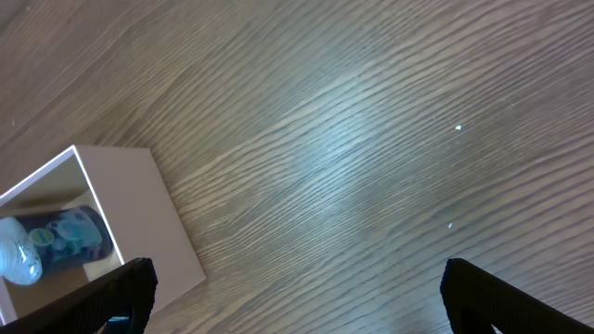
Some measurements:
**From where this photo was taken, how far away is the container located at (139,218)?**
32.5 centimetres.

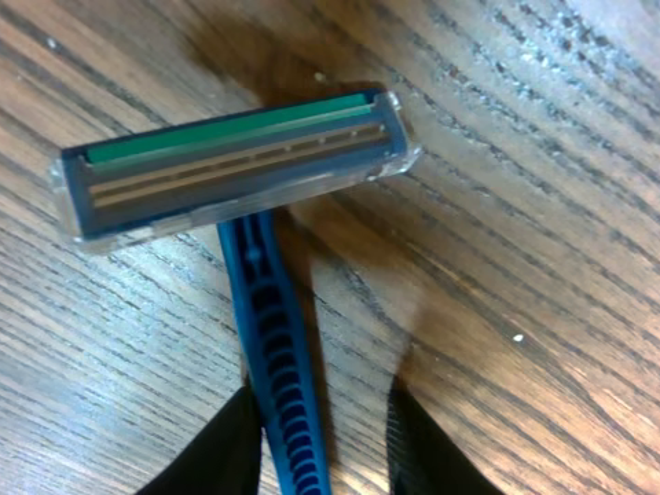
**From where this photo was taken, how far away is the blue disposable razor located at (235,157)?**
5.7 centimetres.

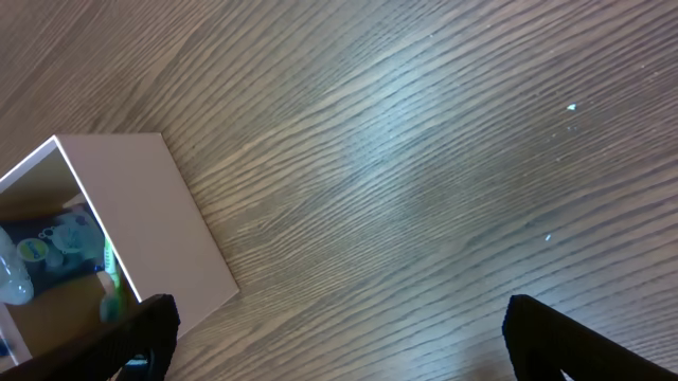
**From where this photo was taken, how far away is the container located at (128,213)?**
28.2 centimetres.

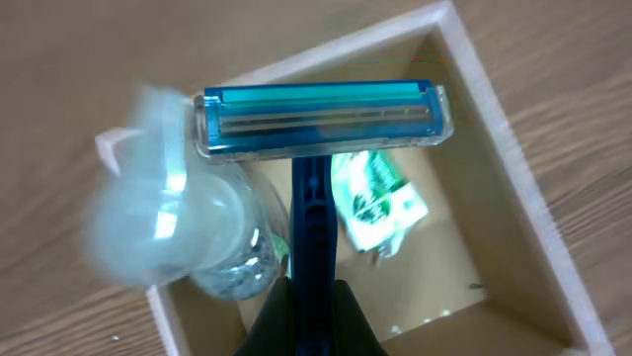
**From where this photo was taken, how far away is the razor located at (321,118)?**
6.7 centimetres.

